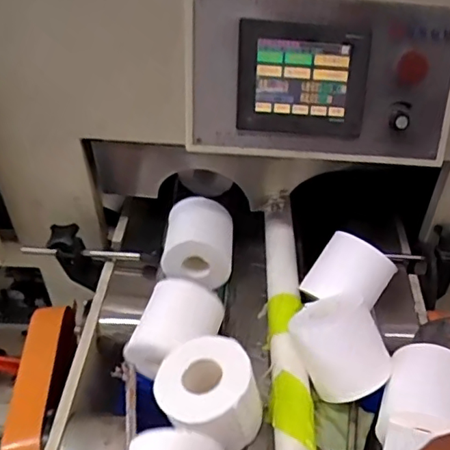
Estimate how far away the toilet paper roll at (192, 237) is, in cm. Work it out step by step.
Endpoints: (203, 197), (204, 286)
Real span ≈ 13.8 cm
Span in the image = √((204 − 203)² + (286 − 197)²) = 89 px
Focal length ≈ 530 px
Distance = focal length × real span ÷ span in the image = 530 × 13.8 ÷ 89 = 82.2 cm
